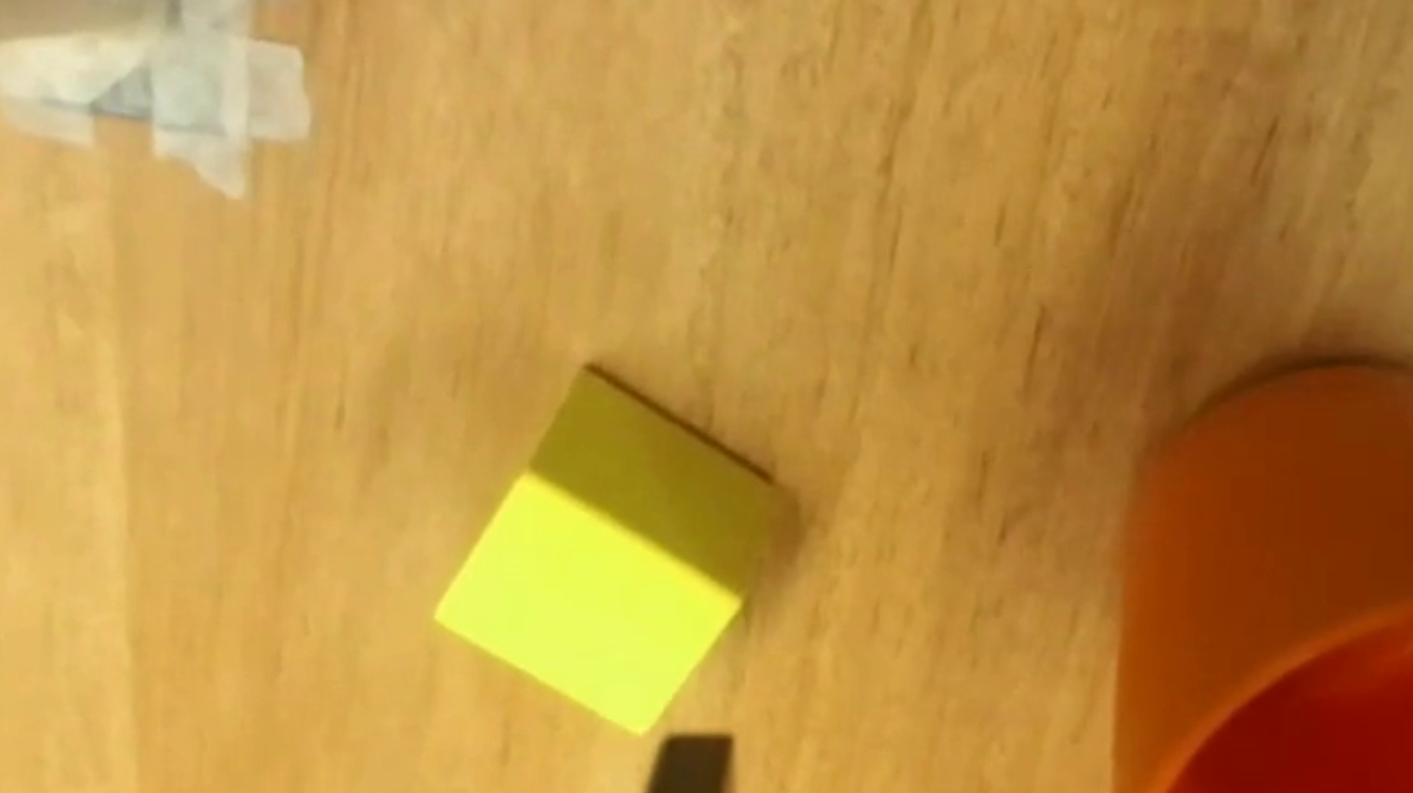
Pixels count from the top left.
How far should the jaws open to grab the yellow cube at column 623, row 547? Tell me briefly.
It measures about 3.4 cm.
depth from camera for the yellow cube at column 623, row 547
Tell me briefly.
Estimated at 21.0 cm.
